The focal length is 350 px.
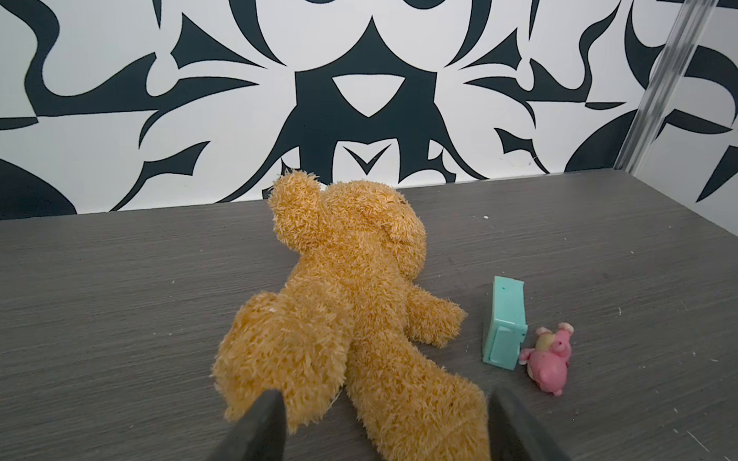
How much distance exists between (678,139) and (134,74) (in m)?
0.96

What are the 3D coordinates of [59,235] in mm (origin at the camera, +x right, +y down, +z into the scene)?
(-403, 5, 475)

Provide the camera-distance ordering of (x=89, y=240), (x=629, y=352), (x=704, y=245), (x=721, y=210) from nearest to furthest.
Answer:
(x=629, y=352) < (x=89, y=240) < (x=704, y=245) < (x=721, y=210)

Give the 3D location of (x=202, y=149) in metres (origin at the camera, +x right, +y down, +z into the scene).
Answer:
(-0.253, -0.118, 0.542)

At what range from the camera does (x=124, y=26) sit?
44.1 cm

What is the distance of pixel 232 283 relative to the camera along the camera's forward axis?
420mm

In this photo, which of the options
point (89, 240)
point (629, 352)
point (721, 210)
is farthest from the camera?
point (721, 210)

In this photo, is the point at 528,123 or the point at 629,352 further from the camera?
the point at 528,123

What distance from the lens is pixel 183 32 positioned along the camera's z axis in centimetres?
45.9

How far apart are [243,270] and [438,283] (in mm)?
241

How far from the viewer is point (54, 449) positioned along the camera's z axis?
0.919ft

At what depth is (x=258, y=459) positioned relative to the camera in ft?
0.27

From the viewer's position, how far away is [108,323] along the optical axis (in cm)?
37.0

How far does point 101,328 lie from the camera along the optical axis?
1.197 feet

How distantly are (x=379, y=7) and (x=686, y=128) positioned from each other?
63.9 centimetres

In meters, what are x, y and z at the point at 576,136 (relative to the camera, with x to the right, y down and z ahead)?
(0.435, -0.184, 0.707)

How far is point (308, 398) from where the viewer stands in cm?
18.4

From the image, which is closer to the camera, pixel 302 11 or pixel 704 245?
pixel 302 11

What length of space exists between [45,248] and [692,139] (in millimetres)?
1063

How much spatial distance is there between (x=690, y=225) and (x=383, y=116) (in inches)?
21.30

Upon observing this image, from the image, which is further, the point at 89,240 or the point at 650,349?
the point at 89,240

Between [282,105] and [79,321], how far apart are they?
1.157 feet

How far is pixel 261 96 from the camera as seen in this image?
1.718 feet
